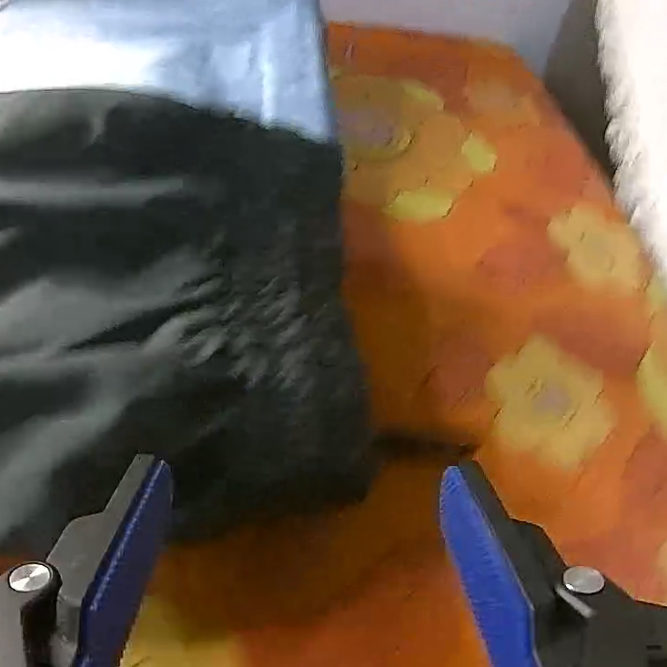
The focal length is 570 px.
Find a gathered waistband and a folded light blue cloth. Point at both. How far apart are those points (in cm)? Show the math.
Gathered waistband: pixel (289, 335), depth: about 20.0 cm
Folded light blue cloth: pixel (162, 35), depth: about 33.5 cm
Difference across the image: about 21.8 cm
Depth difference = 33.5 - 20.0 = 13.5 cm
Distance = sqrt(difference across the image^2 + depth difference^2) = sqrt(21.8^2 + 13.5^2) = 25.6 cm
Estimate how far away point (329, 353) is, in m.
0.199
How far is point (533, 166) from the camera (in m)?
0.354
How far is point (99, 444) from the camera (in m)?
0.172
